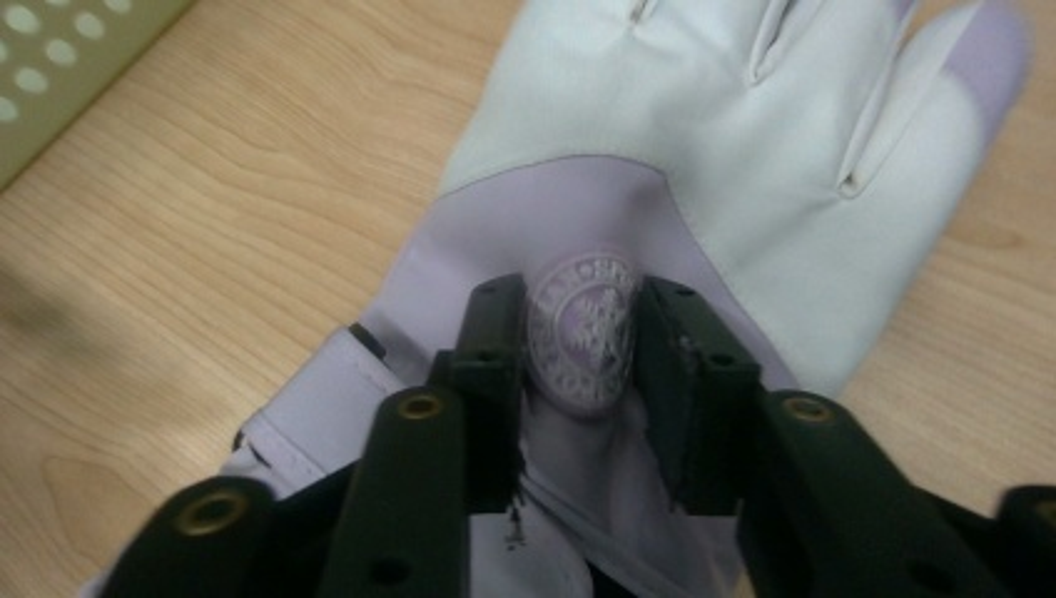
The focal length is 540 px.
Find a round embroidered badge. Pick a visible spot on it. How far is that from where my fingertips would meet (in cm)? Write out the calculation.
Where the fingertips would meet: pixel (570, 330), depth ≈ 11.2 cm
Round embroidered badge: pixel (579, 327), depth ≈ 9.2 cm
Forward = object depth - fingertip depth = 9.2 - 11.2 = -2.0 cm
Right of the fingertips ≈ 0.0 cm
Down from the fingertips ≈ -0.2 cm
Total distance = √(forward² + right² + down²) = √((-2.0)² + 0.0² + (-0.2)²) = 2.0 cm
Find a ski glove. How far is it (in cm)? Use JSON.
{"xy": [698, 185], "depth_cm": 10.4}
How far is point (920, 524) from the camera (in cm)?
5.0
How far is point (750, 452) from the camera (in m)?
0.071
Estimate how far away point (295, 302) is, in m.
0.187
